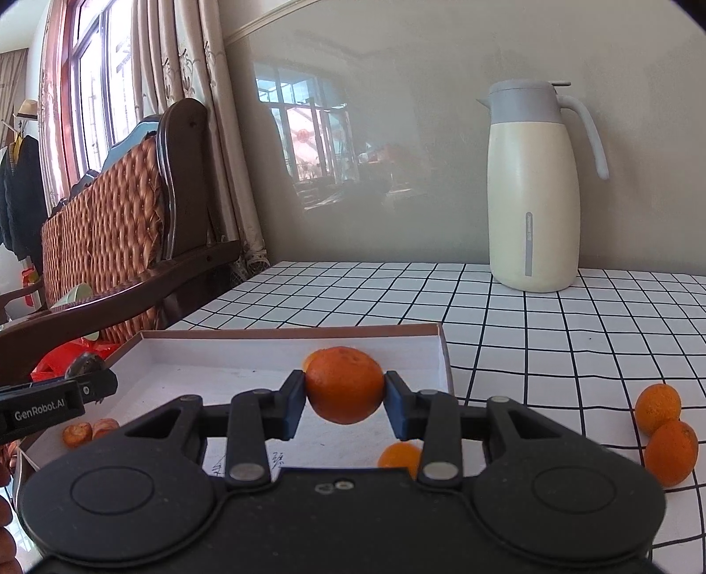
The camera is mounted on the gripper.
1. I'd like to know the distance between the checked tablecloth at pixel (552, 331) and the tray at pixel (291, 332).
262mm.
2. Where along the depth axis is the mandarin at pixel (345, 384), counting from the camera?
126mm.
3. Estimate the distance from the camera to the tray at pixel (291, 332).
292mm.
4. The checked tablecloth at pixel (552, 331) or the surface at (292, 199): which one is nearer the camera?
The checked tablecloth at pixel (552, 331).
5. Which sits closer to the camera, the surface at (114, 417) or the surface at (119, 193), in this frame?
The surface at (114, 417).
6. Please report the distance between the lens and the surface at (137, 159).
583mm.
